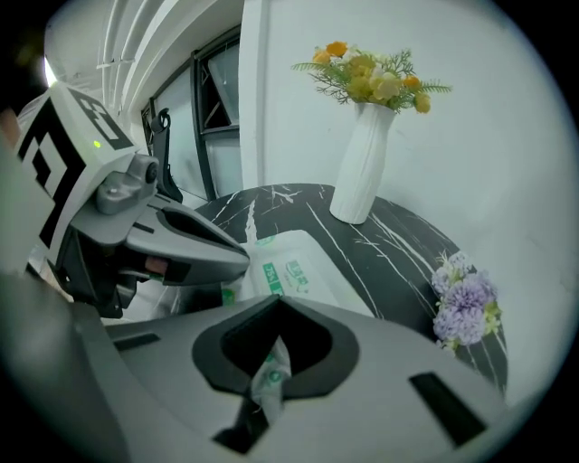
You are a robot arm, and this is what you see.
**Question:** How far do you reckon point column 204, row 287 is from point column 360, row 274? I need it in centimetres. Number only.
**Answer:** 21.9

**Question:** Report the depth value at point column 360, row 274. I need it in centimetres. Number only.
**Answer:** 18.6

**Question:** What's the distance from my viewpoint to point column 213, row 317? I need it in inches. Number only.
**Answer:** 2.5

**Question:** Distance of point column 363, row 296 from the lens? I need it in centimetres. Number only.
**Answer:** 15.8

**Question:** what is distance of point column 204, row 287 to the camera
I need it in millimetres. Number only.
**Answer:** 154

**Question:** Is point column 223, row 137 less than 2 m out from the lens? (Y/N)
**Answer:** Y

